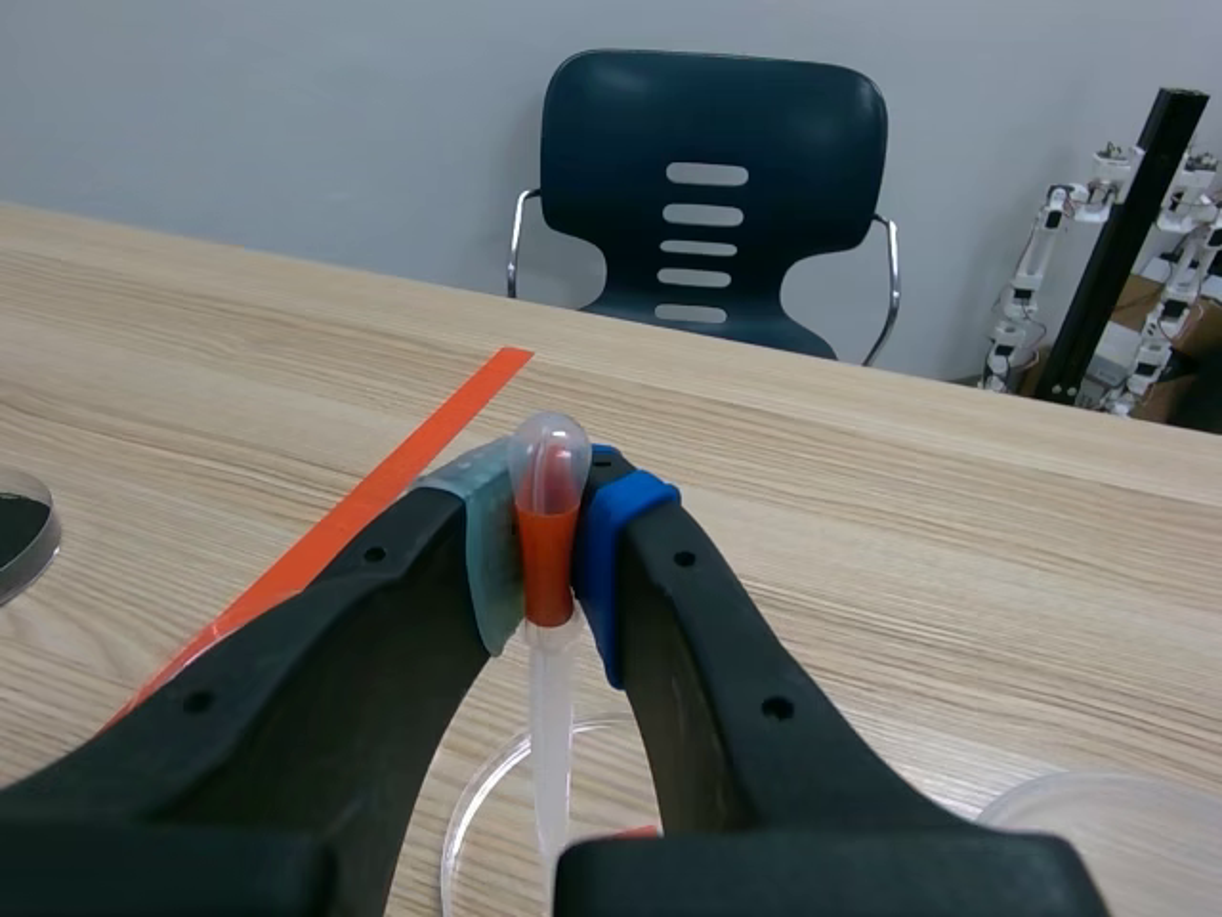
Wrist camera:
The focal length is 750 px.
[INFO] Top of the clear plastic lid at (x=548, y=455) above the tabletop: 15.0 centimeters
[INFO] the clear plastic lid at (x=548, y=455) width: 1.2 centimeters
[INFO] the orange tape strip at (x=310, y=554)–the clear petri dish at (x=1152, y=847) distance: 29.6 centimeters
